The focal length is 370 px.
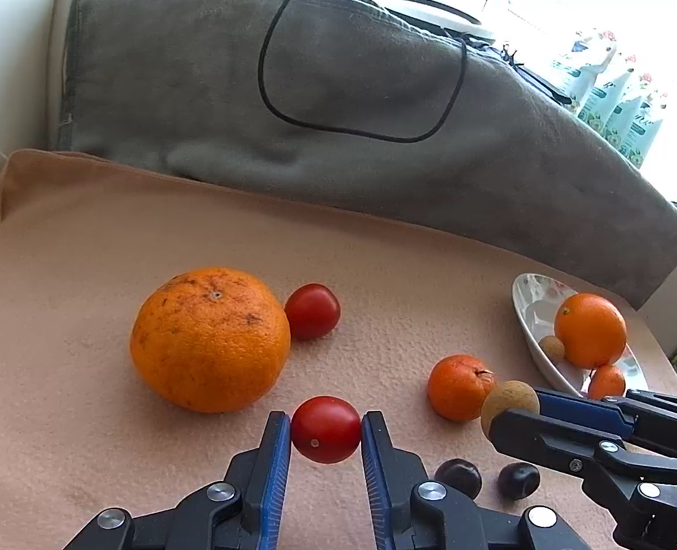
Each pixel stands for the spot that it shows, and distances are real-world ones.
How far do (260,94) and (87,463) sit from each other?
0.876 feet

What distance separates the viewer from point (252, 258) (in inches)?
9.93

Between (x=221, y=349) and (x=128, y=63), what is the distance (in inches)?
10.40

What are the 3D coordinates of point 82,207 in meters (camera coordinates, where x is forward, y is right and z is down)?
(0.238, -0.201, -0.062)

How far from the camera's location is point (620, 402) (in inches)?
4.84

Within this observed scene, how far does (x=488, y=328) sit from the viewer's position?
0.908ft

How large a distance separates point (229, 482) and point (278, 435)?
2.3cm

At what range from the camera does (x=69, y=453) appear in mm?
111

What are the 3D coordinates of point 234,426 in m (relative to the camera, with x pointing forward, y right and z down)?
(0.154, -0.048, 0.069)

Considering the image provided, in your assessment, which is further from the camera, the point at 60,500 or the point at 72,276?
the point at 72,276

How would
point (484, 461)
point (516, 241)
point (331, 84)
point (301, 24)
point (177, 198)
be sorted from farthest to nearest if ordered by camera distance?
point (516, 241)
point (177, 198)
point (331, 84)
point (301, 24)
point (484, 461)

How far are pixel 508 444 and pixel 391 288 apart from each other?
0.167 metres

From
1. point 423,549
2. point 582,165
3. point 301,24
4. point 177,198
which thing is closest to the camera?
point 423,549

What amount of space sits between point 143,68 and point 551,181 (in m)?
0.386

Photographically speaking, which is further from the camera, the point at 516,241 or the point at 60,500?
the point at 516,241

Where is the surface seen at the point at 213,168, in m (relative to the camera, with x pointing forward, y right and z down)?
(0.291, -0.104, -0.093)

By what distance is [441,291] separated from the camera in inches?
11.64

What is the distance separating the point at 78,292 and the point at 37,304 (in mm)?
28

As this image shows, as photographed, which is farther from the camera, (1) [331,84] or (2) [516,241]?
(2) [516,241]

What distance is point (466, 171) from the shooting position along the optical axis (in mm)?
301

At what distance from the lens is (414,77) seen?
26.2 centimetres

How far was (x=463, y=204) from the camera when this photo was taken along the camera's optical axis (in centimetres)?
32.5

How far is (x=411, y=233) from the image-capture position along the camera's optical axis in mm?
338
